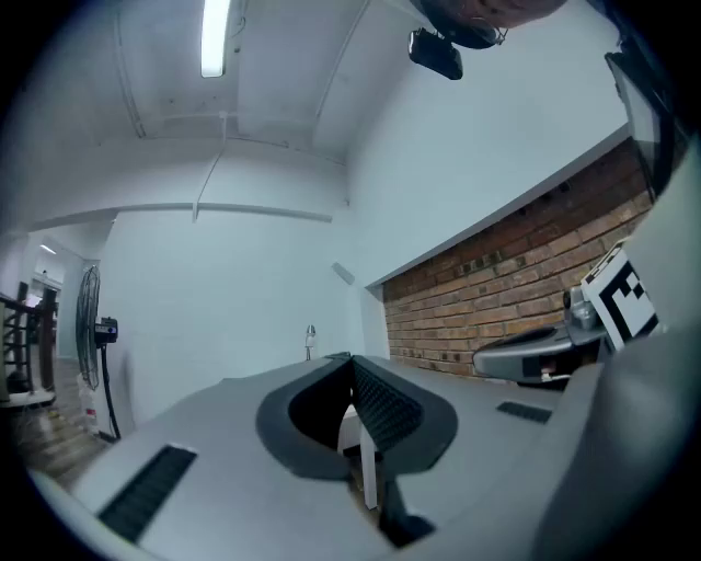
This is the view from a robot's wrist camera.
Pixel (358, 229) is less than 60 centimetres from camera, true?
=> no
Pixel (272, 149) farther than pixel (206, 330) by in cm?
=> 59
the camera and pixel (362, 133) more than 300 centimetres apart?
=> no
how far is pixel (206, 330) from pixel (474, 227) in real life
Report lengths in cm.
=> 159
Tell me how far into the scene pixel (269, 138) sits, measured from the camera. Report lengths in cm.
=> 146
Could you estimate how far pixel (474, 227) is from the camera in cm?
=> 54
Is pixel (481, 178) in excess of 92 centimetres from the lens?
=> no
